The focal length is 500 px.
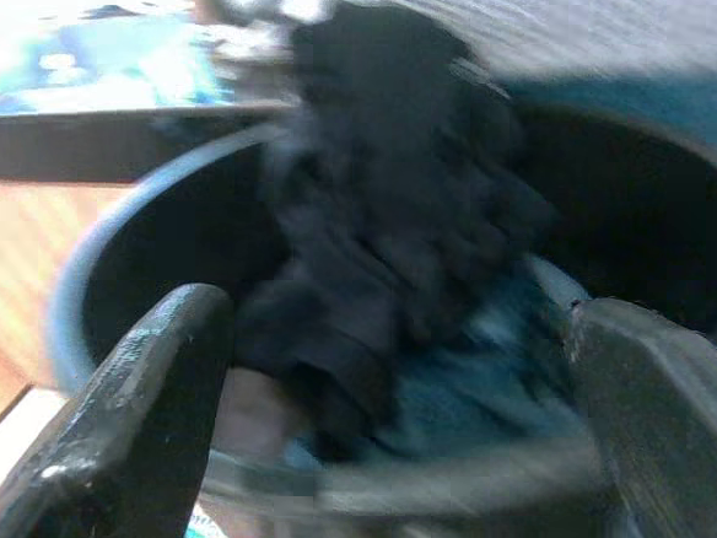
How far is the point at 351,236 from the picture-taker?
290mm

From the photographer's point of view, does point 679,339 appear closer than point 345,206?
Yes

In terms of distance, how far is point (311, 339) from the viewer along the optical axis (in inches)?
11.67

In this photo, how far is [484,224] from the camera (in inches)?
10.95

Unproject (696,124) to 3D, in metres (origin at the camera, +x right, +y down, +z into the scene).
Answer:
(0.184, -0.079, 0.270)

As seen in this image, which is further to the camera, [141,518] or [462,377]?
[462,377]

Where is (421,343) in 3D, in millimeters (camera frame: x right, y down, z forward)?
(36, 43, 289)

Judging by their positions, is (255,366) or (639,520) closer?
(639,520)

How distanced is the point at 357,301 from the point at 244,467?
0.172 meters

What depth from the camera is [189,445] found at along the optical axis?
76mm

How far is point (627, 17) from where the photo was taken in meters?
0.240

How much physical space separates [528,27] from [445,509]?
24.4cm

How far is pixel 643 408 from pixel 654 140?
0.759 feet

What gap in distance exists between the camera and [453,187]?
269mm

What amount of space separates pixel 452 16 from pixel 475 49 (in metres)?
0.022

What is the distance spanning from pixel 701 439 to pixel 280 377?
0.254m

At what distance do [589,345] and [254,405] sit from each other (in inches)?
9.14

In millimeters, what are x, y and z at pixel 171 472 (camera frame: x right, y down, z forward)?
(-26, 28, 70)

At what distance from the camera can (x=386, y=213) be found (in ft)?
0.908

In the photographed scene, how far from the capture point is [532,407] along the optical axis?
292mm

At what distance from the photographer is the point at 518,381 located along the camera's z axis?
30.0 cm
